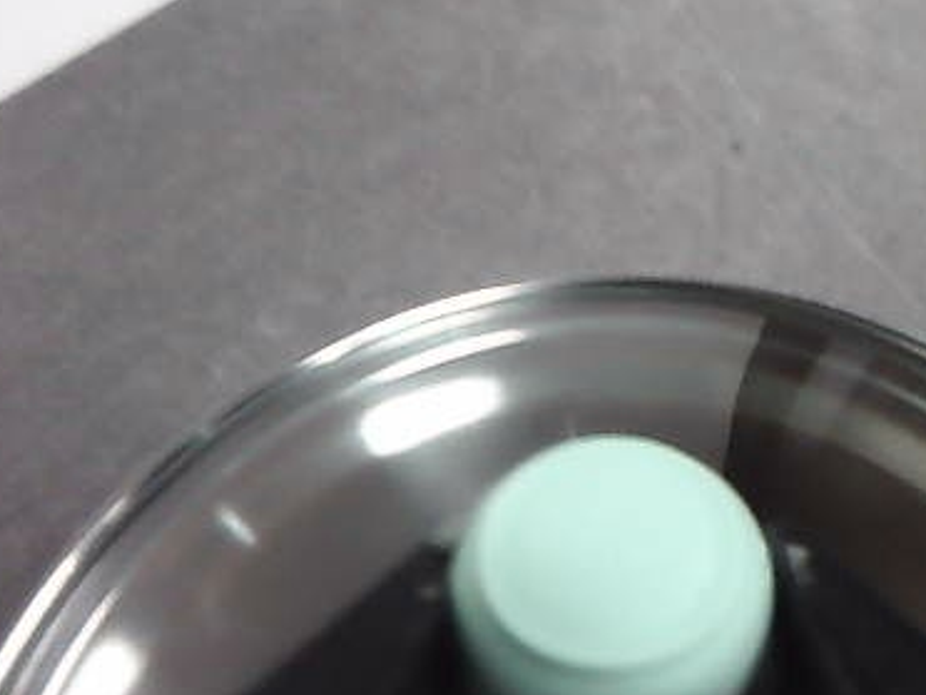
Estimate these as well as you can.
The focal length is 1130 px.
fingertip aim correction toward the lid at pixel (626, 514)	Left 0.0 centimetres / up 1.5 centimetres
